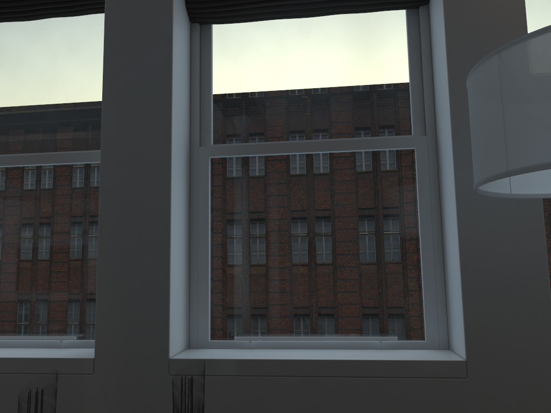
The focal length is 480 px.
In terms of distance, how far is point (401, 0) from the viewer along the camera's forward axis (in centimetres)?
275

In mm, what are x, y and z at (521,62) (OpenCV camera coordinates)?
(655, -385, 1273)

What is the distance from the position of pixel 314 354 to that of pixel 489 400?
2.73 ft

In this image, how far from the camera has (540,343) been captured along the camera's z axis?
220 centimetres

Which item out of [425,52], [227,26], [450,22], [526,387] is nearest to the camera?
[526,387]

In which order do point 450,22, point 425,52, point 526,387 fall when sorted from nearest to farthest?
point 526,387 → point 450,22 → point 425,52

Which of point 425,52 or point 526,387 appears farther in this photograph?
point 425,52

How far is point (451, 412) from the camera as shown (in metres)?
2.21

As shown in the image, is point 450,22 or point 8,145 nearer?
point 450,22

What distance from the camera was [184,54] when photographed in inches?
111

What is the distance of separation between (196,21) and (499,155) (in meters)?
2.18

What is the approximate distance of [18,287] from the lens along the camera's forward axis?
9.49 feet

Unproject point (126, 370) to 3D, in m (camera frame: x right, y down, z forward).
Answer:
(-0.75, 0.83, 2.41)

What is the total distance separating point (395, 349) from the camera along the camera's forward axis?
2.58m

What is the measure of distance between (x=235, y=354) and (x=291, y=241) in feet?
2.25

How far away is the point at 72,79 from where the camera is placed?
10.0 ft

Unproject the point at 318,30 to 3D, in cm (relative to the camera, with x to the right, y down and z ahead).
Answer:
(26, -107, 290)

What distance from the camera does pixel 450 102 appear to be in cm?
238

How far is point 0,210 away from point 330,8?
2.36 metres

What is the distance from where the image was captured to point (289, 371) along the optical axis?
2315 mm

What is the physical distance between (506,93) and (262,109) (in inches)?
68.7

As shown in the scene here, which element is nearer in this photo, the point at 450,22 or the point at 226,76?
the point at 450,22

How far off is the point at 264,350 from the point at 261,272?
0.43 meters
